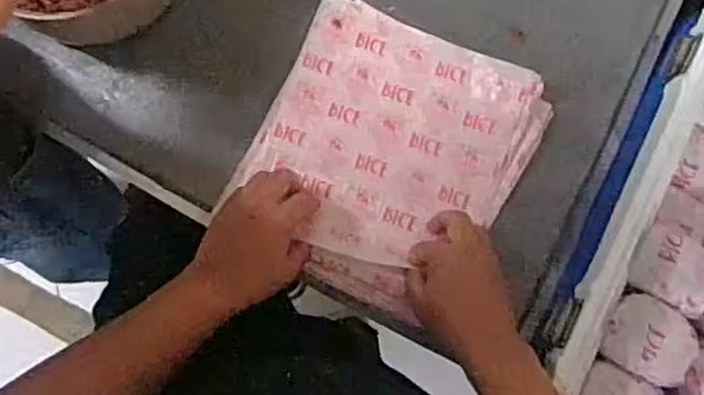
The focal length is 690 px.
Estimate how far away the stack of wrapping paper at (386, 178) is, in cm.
73.3
